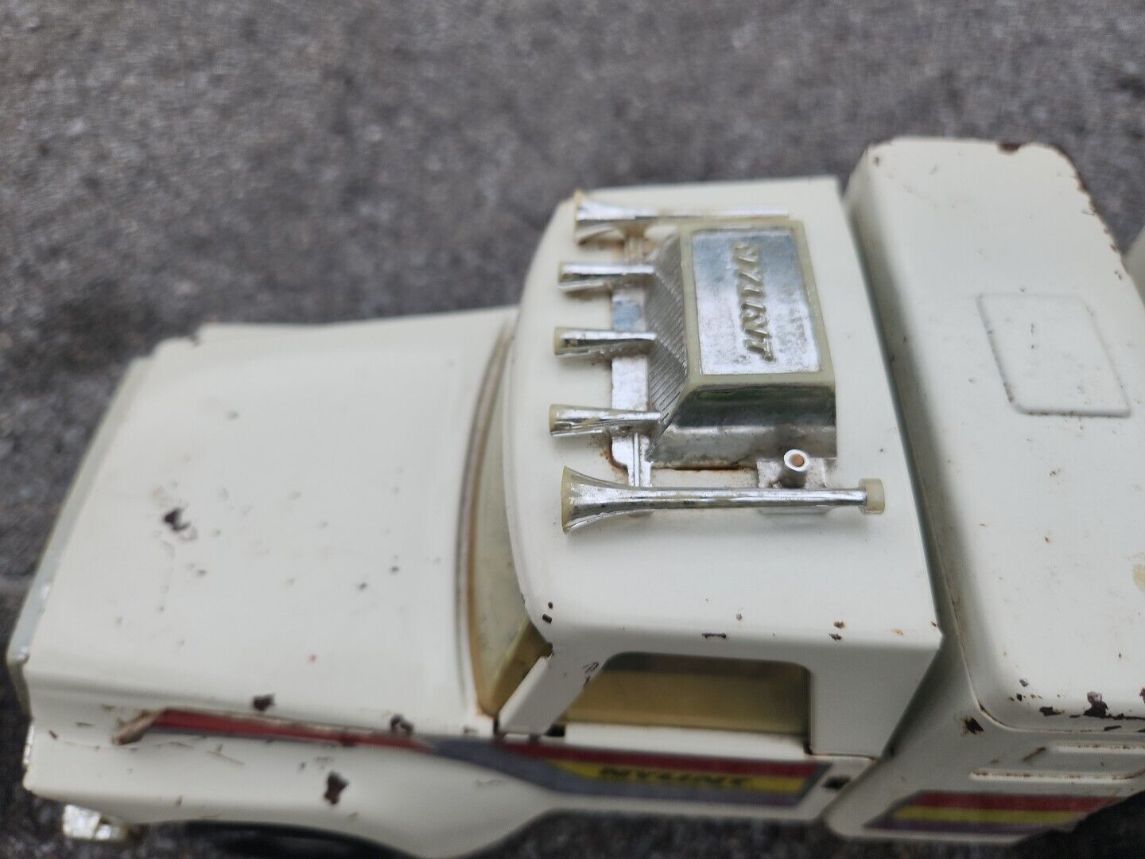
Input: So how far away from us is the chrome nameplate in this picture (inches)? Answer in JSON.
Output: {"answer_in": 9.9}
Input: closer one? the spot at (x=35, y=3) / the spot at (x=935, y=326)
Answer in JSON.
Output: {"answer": "spot at (x=935, y=326)"}
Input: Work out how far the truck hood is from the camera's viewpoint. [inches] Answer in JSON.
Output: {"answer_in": 11.2}
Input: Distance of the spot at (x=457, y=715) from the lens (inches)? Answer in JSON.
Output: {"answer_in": 10.2}
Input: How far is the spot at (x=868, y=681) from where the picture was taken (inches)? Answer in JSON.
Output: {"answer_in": 9.3}
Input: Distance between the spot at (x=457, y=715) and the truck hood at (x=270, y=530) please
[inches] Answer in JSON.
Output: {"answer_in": 2.7}
